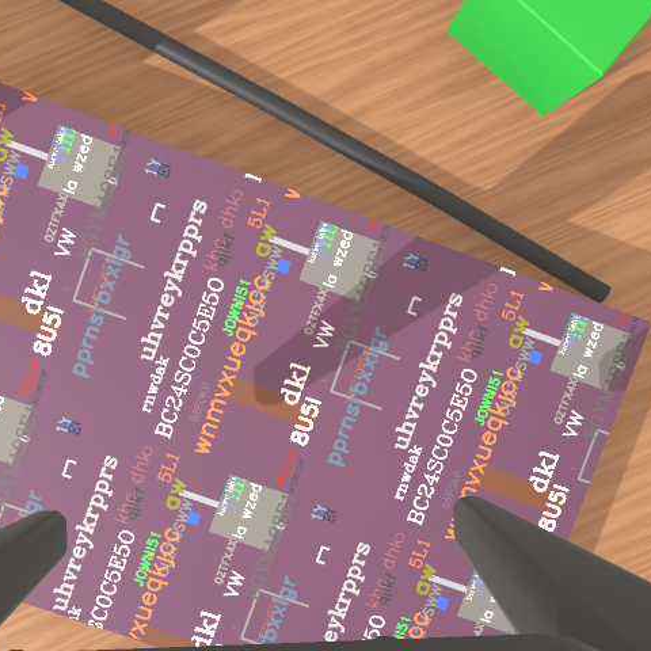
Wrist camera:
If I wanted my jaws lined up with the book, how far would I slide sideways?
=> Left by 1.2cm
vertical gripper-frame offset to the book?
[a] down by 2.6cm [b] up by 2.6cm
=> [b] up by 2.6cm
To center the gripper on pixel (544, 189), go left or right?
[a] right [b] left
=> [a] right
Compute the distance from the fingertips to pixel (65, 38).
[a] 23.2cm [b] 15.4cm [c] 10.2cm [d] 34.9cm
=> [b] 15.4cm
How much more forward travel do the fingers need to be level with the book?
[a] 5.8cm [b] 3.8cm
=> [b] 3.8cm
How far ahead of the fingertips is pixel (544, 189), measured along the gripper's pointing direction?
[a] 5.7cm [b] 3.9cm
=> [a] 5.7cm
Homework: in the wrist camera image, how far above or below the gripper axis is pixel (544, 189)?
[a] down by 8.6cm [b] up by 8.6cm
=> [b] up by 8.6cm
